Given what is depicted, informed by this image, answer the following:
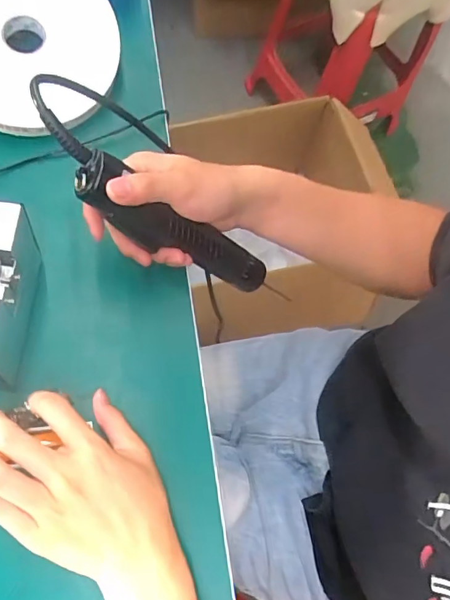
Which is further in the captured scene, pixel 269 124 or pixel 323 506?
pixel 269 124

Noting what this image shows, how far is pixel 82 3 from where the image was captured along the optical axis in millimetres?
479

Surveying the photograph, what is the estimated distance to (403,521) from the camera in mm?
341

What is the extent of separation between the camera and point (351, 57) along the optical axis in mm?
1249

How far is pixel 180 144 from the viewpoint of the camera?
1.037 meters

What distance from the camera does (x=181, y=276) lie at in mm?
412

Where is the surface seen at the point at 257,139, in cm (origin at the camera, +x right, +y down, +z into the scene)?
(4.9, -32.9, 109.8)

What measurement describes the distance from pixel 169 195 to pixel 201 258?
7.9cm

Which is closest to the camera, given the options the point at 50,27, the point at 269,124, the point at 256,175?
the point at 256,175

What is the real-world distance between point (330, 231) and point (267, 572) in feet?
1.196

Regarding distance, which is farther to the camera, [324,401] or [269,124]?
[269,124]

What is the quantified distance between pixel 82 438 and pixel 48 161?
0.933 feet

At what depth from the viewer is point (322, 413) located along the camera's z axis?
50.0cm

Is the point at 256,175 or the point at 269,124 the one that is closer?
the point at 256,175

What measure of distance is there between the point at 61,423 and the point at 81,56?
0.373 m

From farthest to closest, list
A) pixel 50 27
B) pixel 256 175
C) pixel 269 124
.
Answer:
pixel 269 124, pixel 50 27, pixel 256 175

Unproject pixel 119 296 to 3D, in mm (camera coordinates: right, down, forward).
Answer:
(-99, 2, 404)

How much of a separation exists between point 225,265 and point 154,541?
23.9 cm

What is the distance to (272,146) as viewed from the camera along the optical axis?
113.2 centimetres

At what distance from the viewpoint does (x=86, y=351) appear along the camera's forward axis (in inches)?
14.47

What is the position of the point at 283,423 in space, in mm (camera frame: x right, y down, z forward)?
(59, 148, 527)

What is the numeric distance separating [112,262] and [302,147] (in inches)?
33.34

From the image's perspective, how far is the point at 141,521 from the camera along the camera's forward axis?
0.274 meters
